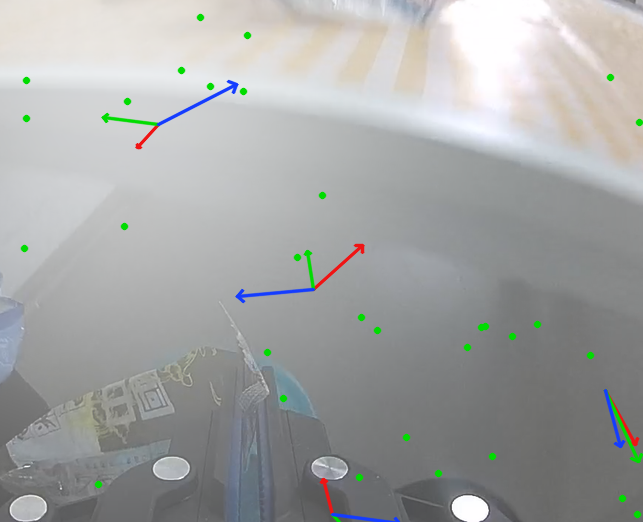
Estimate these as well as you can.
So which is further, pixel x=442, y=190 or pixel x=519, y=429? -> pixel x=519, y=429
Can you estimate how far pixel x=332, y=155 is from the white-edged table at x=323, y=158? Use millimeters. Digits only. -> 3
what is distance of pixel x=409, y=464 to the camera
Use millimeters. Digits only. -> 777
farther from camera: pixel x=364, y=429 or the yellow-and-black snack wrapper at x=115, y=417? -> pixel x=364, y=429
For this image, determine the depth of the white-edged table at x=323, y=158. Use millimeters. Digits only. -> 146
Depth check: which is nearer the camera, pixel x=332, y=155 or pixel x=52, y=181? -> pixel x=332, y=155
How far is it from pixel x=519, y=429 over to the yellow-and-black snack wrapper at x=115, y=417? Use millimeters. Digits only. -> 891
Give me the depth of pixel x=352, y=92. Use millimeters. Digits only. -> 145
